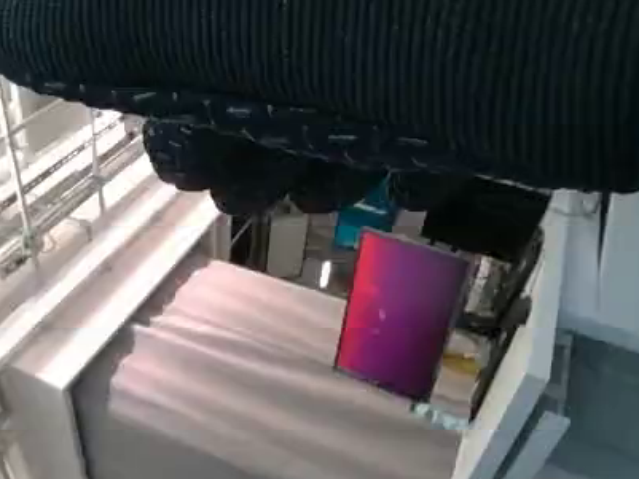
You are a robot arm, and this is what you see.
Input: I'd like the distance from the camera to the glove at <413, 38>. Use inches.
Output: approx. 2.6 in
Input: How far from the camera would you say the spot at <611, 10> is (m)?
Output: approx. 0.060 m
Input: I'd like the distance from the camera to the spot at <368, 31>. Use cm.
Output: approx. 6.7 cm
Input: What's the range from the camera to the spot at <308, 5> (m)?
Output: approx. 0.068 m
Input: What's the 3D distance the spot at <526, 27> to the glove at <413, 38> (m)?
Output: approx. 0.010 m
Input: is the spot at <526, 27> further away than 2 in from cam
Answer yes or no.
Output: yes
